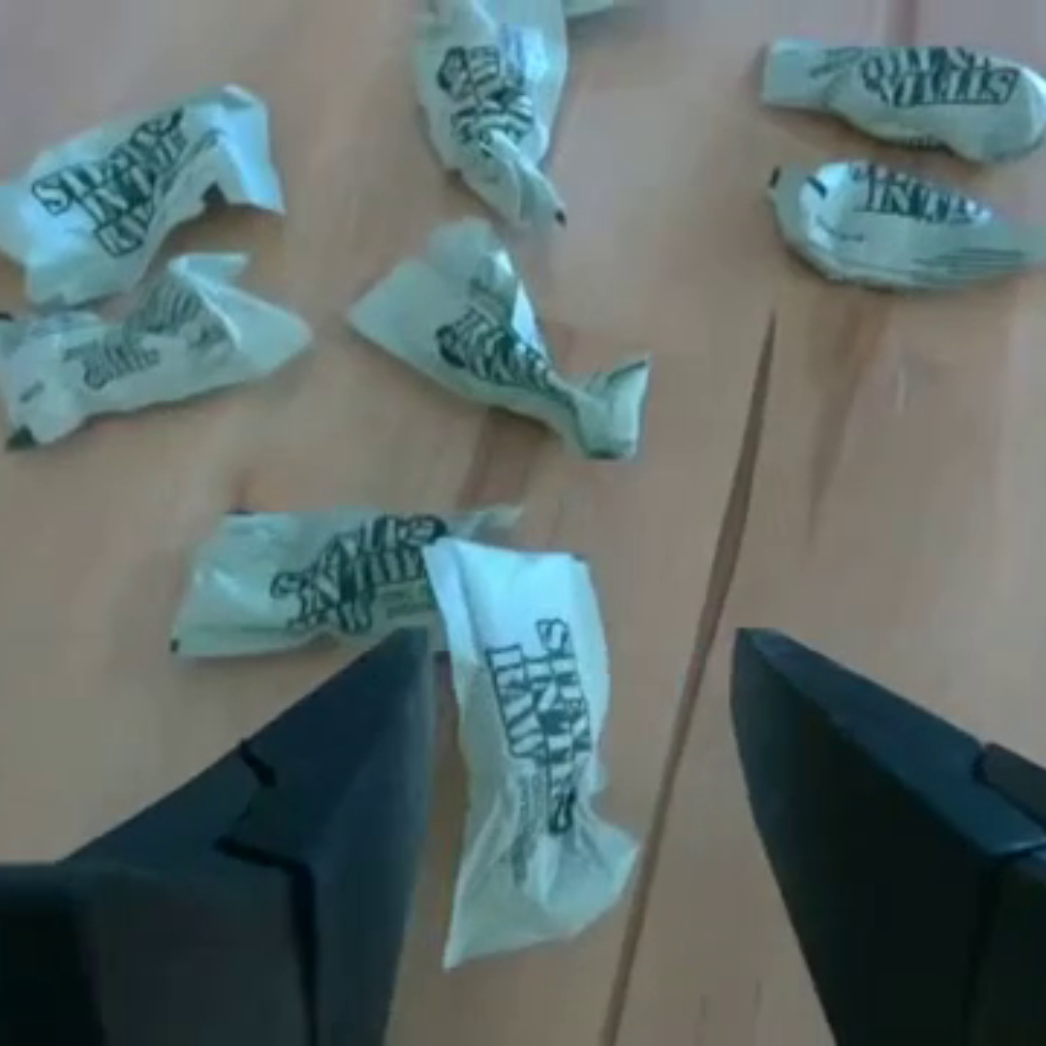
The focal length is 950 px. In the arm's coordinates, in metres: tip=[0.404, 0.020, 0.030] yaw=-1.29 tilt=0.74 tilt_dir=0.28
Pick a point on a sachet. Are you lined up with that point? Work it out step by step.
Sachet: at (527, 739)
Going straight down, the gripper lands at: (589, 717)
Offset right in the picture ≈ -0.008 m
Offset up in the picture ≈ -0.004 m
Picture right, in the arm's axes = (cos(yaw), sin(yaw)) = (cos(-1.29), sin(-1.29)) = (0.277, -0.961)
Picture up, in the arm's axes = (-sin(yaw), cos(yaw)) = (0.961, 0.277)
Move = offset right · picture right + offset up · picture up = -0.008 · (0.277, -0.961) + (-0.004) · (0.961, 0.277) = (-0.006, 0.007) m
Target = tip + move = (0.404, 0.020) + (-0.006, 0.007) = (0.398, 0.027) m
Length of the move = √((-0.006)² + 0.007²) = 0.009 m
Lined up (within 0.02 m)? 0.009 < 0.02, so yes
